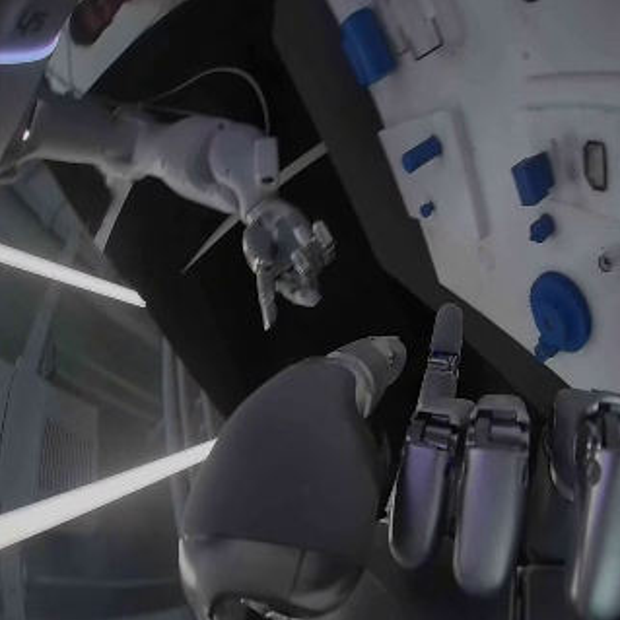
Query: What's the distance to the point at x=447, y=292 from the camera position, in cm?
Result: I'd estimate 43.8 centimeters.
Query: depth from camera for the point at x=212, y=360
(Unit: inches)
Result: The point at x=212, y=360 sits about 51.6 inches away.
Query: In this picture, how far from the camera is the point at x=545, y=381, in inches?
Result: Roughly 9.9 inches from the viewpoint.
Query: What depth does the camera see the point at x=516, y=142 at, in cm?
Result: I'd estimate 14.4 centimeters.
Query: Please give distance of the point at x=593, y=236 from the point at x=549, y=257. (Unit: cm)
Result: Roughly 5.6 centimeters.
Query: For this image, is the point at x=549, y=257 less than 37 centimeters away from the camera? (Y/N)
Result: Y
